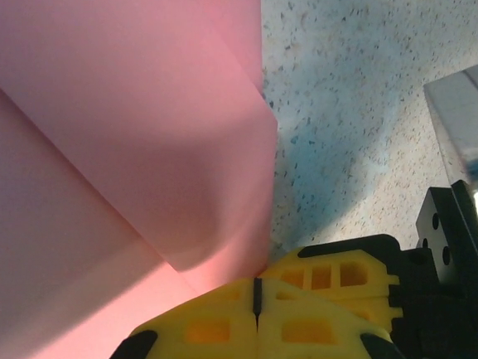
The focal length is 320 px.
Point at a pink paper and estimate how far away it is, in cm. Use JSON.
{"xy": [118, 66], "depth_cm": 7.1}
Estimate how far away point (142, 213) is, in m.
0.087
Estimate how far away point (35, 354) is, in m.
0.079
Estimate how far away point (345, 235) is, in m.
0.192
